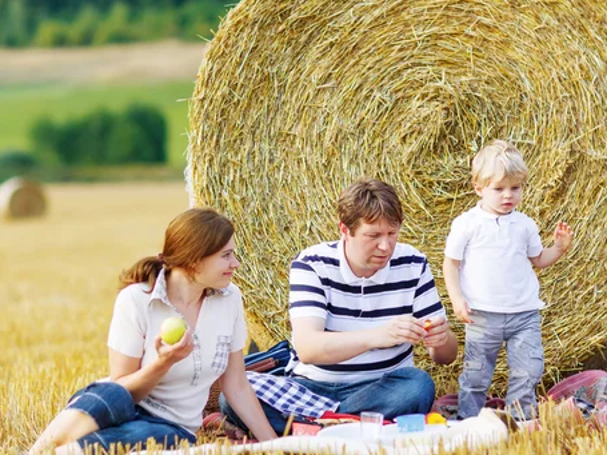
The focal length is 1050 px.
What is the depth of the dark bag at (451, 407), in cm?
480.9
